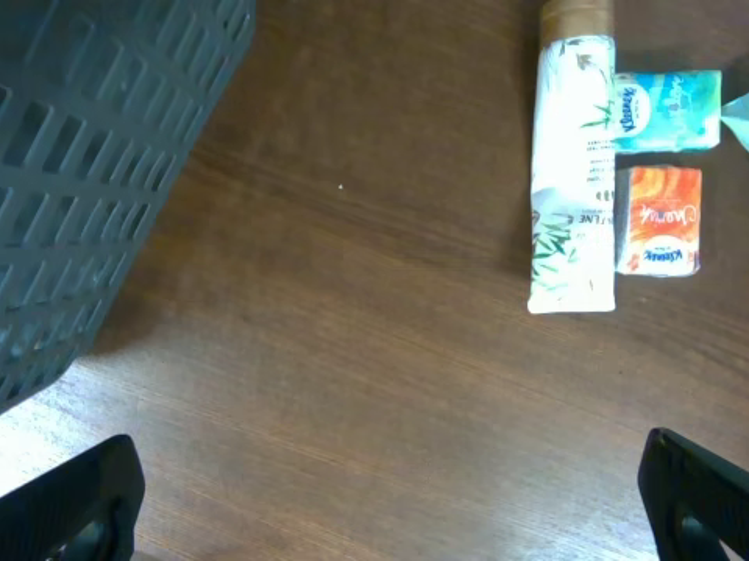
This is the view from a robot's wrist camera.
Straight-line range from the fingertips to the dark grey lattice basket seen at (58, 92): 20.1 cm.
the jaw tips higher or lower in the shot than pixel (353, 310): Lower.
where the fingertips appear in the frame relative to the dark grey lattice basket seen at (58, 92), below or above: Below.
